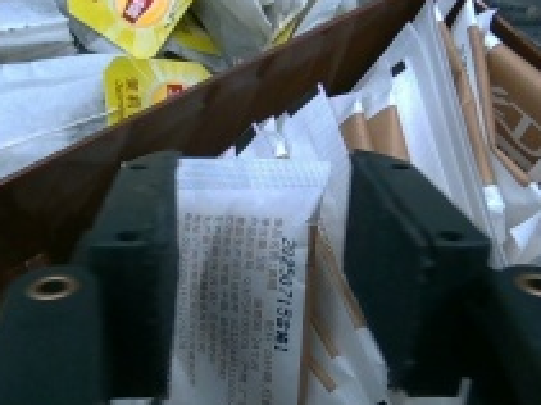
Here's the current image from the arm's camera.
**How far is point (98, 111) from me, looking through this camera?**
about 5.3 inches

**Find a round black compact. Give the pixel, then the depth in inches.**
no round black compact in this image

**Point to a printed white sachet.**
(234, 290)

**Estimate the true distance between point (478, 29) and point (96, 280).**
about 4.0 inches

